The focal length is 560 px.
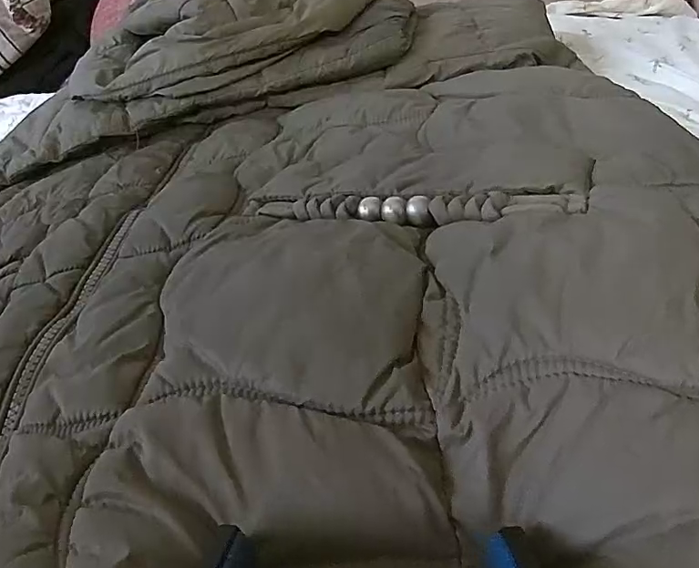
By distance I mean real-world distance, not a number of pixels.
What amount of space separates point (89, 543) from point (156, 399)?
4.4cm

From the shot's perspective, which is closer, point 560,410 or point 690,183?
point 560,410

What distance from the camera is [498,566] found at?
0.093m

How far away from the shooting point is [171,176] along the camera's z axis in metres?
0.308

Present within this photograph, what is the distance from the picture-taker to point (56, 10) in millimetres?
739

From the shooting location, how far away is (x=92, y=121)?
1.235 ft

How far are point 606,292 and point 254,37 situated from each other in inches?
11.89

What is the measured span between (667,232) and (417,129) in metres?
0.142

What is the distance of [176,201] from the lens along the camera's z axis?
0.252 meters

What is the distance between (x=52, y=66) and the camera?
74.2 cm

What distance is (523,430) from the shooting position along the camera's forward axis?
0.375 feet

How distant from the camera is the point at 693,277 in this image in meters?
0.134

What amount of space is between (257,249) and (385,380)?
0.077 metres

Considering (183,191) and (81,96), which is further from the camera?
(81,96)

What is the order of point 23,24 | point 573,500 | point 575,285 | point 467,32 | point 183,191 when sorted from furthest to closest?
1. point 23,24
2. point 467,32
3. point 183,191
4. point 575,285
5. point 573,500

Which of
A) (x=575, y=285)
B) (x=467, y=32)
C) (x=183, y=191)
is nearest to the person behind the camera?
(x=575, y=285)

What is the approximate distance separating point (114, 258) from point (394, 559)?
0.177m

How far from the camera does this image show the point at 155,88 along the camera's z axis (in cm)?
36.2

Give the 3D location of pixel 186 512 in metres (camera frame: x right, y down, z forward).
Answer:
(-0.036, 0.049, 0.111)

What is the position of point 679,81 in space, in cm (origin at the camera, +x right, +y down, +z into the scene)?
(24.2, -16.5, 35.2)

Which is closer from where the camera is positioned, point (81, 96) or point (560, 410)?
point (560, 410)

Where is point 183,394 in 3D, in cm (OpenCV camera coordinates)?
(-4.3, 2.7, 13.9)

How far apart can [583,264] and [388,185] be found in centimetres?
9.0
